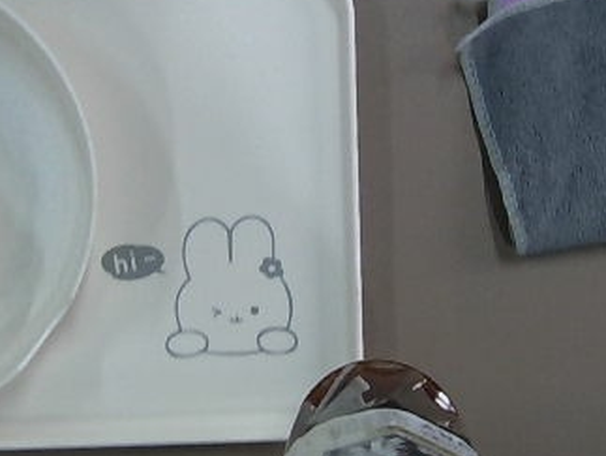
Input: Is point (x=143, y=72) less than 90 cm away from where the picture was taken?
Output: Yes.
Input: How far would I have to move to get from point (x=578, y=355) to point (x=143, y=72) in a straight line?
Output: The distance is about 23.9 cm.
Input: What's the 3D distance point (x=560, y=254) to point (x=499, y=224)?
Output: Looks like 3.1 cm.
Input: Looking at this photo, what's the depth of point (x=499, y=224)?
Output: The camera is 40.0 cm from point (x=499, y=224).
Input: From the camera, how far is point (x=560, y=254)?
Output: 40.0 cm, roughly.
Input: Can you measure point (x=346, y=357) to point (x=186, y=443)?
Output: Around 8.2 cm.
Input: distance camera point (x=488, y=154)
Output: Maybe 39.3 cm.
